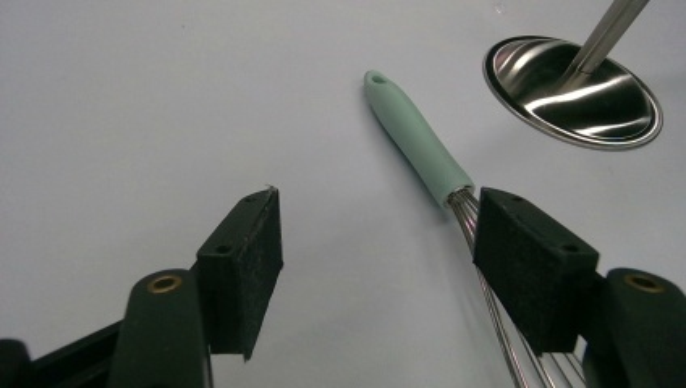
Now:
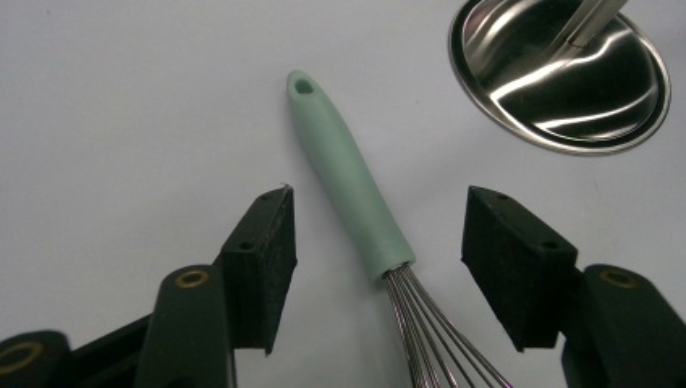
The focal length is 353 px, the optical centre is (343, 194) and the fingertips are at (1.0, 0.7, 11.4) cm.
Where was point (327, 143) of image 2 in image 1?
[400, 112]
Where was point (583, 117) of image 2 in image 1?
[596, 123]
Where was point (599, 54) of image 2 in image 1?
[605, 83]
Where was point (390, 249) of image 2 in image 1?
[454, 177]
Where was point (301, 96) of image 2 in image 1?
[377, 84]
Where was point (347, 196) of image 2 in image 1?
[417, 146]
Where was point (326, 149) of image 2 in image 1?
[399, 116]
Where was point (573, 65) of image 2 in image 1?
[584, 88]
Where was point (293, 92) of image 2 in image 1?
[370, 83]
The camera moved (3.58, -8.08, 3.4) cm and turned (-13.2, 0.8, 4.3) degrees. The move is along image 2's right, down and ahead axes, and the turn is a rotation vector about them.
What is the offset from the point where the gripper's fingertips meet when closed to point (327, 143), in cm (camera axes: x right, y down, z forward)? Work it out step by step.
Same point in image 1: (400, 112)
Lens distortion: small
With the camera's turn undone = (400, 112) rotated by (13.2, -0.8, -4.3) degrees = (390, 16)
Shift in y = 16 - 143 = -127 px
Pixels from centre = 16 - 194 = -178 px
Depth = (focal length × move down - pixels from centre × move ahead) / shift = (353 × (-8.08) - (-178) × 3.4) / (-127) = (-2852.24 - (-605.2)) / (-127) = -2247.04 / (-127) = 17.7 cm
Right of the camera = (x - centre x) × depth / focal length = (327 - 343) × 17.7 / 353 = -0.8 cm
Down from the camera = (y - centre y) × depth / focal length = (143 - 194) × 17.7 / 353 = -2.6 cm
Offset = (right, down, depth) - fingertips = (-0.8, -2.6, 17.7) - (1.0, 0.7, 11.4) = (-1.8, -3.3, 6.3) cm
Would the fingertips close on that exact spot? no
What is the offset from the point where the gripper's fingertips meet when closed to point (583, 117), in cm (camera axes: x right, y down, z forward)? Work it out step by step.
Same point in image 1: (596, 123)
Lens distortion: small
With the camera's turn undone = (596, 123) rotated by (13.2, -0.8, -4.3) degrees = (600, 13)
Shift in y = 13 - 117 = -104 px
Pixels from centre = 13 - 194 = -181 px
Depth = (focal length × move down - pixels from centre × move ahead) / shift = (353 × (-8.08) - (-181) × 3.4) / (-104) = (-2852.24 - (-615.4)) / (-104) = -2236.84 / (-104) = 21.5 cm
Right of the camera ≈ 14.8 cm
Down from the camera ≈ -4.8 cm
Offset = (right, down, depth) - fingertips = (14.8, -4.8, 21.5) - (1.0, 0.7, 11.4) = (13.8, -5.5, 10.1) cm
Would the fingertips close on that exact spot? no
